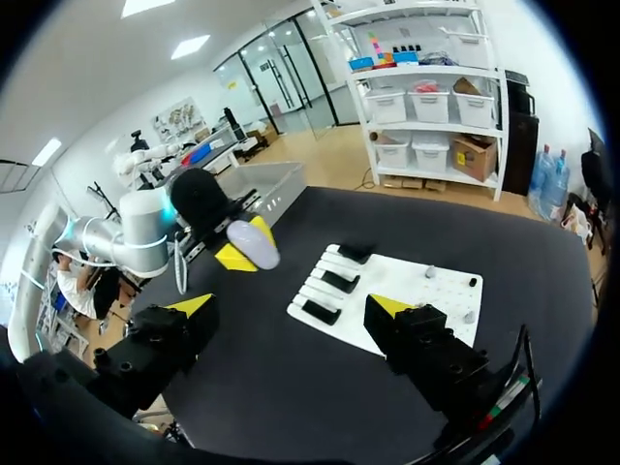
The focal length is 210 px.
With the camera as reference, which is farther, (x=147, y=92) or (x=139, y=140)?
(x=147, y=92)

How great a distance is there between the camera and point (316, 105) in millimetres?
3291

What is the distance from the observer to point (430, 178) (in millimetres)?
1461

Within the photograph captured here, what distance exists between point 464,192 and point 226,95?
526.7 centimetres

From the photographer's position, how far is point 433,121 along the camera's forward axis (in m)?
1.052

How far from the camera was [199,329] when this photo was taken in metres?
0.075

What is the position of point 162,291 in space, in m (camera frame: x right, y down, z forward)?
(-0.404, 0.195, 0.492)

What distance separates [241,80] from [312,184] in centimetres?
355.8

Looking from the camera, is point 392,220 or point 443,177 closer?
point 392,220

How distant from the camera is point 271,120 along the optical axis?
13.738 ft

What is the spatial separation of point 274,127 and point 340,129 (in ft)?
5.678

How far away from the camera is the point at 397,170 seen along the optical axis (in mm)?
1549

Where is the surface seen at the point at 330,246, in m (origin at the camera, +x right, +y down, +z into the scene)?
(0.063, 0.040, 0.392)

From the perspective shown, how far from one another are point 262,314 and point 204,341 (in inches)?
11.24

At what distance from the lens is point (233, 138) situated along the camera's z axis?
3970 millimetres

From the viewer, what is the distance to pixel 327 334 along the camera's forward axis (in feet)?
0.896

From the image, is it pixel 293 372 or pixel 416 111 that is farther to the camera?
pixel 416 111
